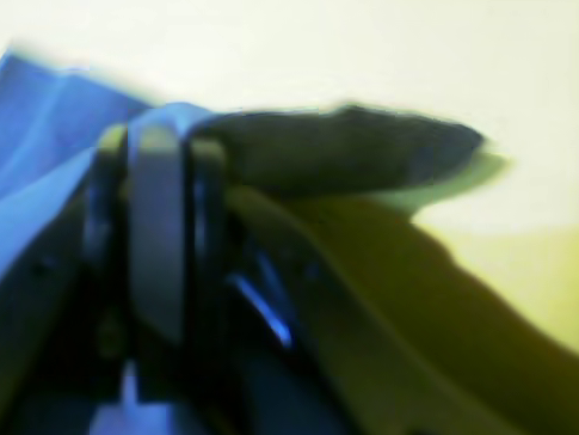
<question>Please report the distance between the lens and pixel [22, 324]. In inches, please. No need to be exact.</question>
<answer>3 inches</answer>
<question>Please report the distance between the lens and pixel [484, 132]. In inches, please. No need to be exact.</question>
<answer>8 inches</answer>
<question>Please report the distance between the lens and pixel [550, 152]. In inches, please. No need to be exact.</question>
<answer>8 inches</answer>
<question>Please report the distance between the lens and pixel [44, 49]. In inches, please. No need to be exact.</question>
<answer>9 inches</answer>
